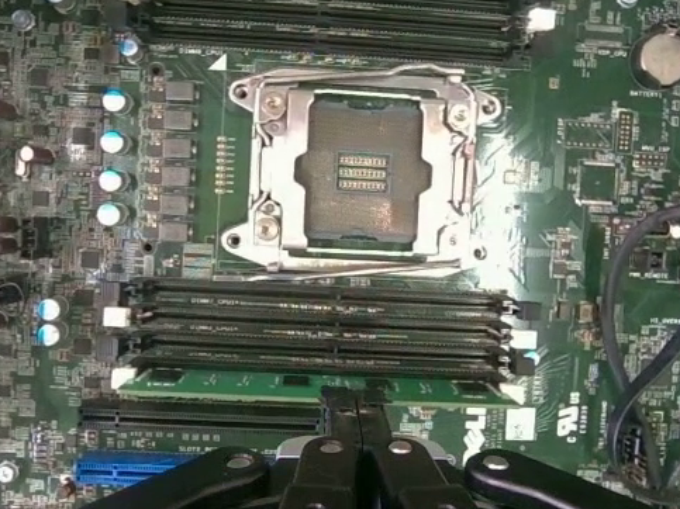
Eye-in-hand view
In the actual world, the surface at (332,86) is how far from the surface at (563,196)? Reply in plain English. Measured point to point, the surface at (332,86) and the surface at (563,196) are 4 in apart.
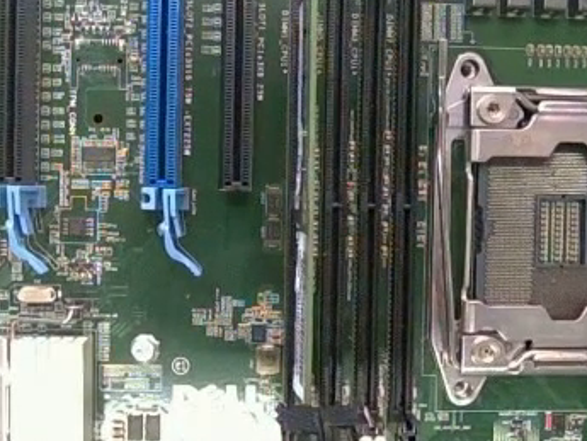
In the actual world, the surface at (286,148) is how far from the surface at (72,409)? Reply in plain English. Measured point to point, the surface at (286,148) and the surface at (72,409) are 4 in apart.
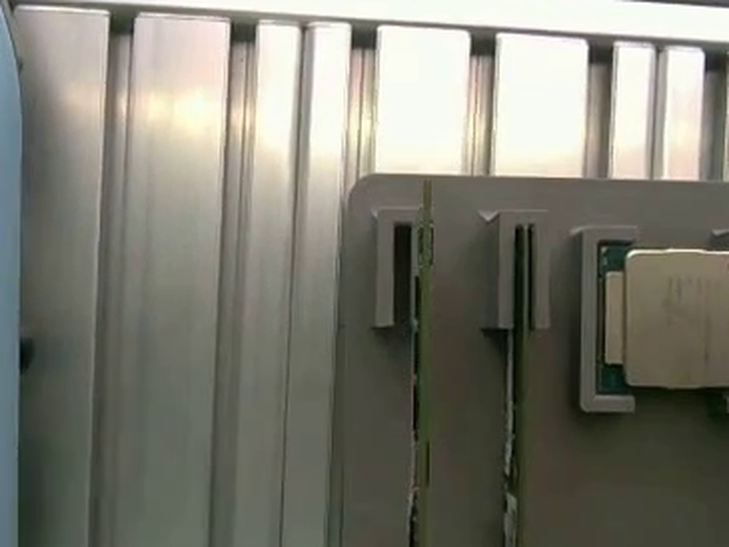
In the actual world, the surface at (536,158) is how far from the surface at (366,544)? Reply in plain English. Measured point to point, the surface at (536,158) and the surface at (366,544) are 5 in apart.
